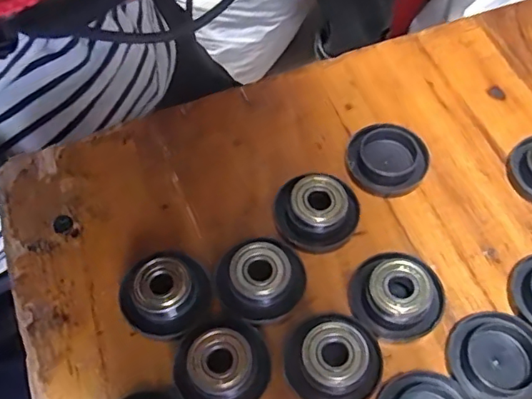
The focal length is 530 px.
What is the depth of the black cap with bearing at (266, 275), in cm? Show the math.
Opposite edges: (215, 280), (306, 280)
Physical size ≈ 3.2 cm
Size in the image = 306 − 215 = 91 px
Depth = focal length × physical size ÷ size in the image = 530 × 3.2 ÷ 91 = 18.6 cm
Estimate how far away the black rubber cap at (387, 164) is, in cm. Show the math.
Opposite edges: (345, 159), (429, 159)
Physical size ≈ 3.4 cm
Size in the image = 429 − 345 = 84 px
Depth = focal length × physical size ÷ size in the image = 530 × 3.4 ÷ 84 = 21.5 cm
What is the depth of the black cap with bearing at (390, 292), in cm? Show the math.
Opposite edges: (348, 297), (445, 297)
Physical size ≈ 3.4 cm
Size in the image = 445 − 348 = 97 px
Depth = focal length × physical size ÷ size in the image = 530 × 3.4 ÷ 97 = 18.6 cm
